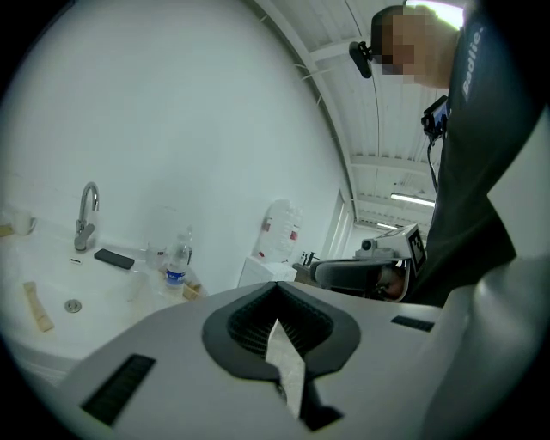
<question>How far from the spot at pixel x=358, y=235 is the spot at pixel x=301, y=233, in metres?</question>
<answer>approximately 4.13 m</answer>
<question>Depth-wise, the spot at pixel x=248, y=213 or the spot at pixel x=365, y=154: which comes first?</question>
<answer>the spot at pixel x=248, y=213</answer>
<question>Answer this for the image: the spot at pixel x=301, y=233 closer to the camera than the spot at pixel x=232, y=244?</question>
<answer>no</answer>
<question>The spot at pixel x=343, y=122 is how far from the camera, in metres?</question>
<answer>approximately 1.66 m</answer>
<question>From where this photo was taken, how far away is the spot at pixel x=358, y=235, in metres?</question>
<answer>approximately 4.49 m</answer>
<question>Give me the range from the camera to the spot at pixel x=318, y=255. Answer in metres.</question>
<answer>approximately 1.97 m</answer>
